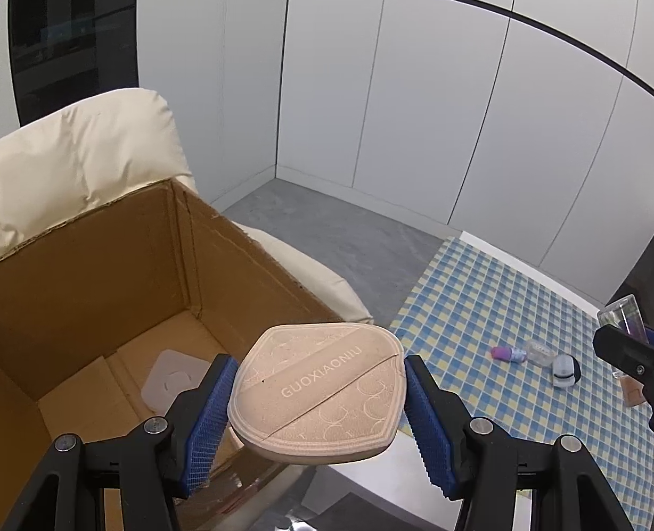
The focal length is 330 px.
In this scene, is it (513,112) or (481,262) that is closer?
(481,262)

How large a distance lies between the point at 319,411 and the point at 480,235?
56.02 inches

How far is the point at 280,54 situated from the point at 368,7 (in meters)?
0.455

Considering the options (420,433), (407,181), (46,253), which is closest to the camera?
(420,433)

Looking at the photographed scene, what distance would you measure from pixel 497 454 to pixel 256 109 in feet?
4.822

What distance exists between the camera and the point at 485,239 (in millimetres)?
1327

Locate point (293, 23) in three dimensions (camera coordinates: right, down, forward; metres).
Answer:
(-0.134, -1.059, 1.132)

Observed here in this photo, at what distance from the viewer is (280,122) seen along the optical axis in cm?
147.7

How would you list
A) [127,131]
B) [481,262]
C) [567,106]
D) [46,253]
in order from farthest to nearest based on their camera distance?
[567,106] → [481,262] → [127,131] → [46,253]

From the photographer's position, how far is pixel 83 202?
0.410 meters

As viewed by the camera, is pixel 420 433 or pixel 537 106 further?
pixel 537 106

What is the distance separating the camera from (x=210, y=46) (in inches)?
34.90

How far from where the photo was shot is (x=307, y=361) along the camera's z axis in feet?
0.378

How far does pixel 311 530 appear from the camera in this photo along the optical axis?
1.826 feet

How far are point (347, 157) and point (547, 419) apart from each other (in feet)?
4.307

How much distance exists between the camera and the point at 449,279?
0.534 m

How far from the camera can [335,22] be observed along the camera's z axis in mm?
1065

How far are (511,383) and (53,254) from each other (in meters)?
0.585

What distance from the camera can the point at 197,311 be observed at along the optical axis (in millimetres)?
444

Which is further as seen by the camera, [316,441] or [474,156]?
[474,156]

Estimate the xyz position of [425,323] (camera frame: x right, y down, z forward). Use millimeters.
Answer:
(143, 83, 454)

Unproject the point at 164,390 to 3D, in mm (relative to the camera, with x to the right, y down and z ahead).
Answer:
(-191, 146, 330)

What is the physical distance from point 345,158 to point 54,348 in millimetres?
1358
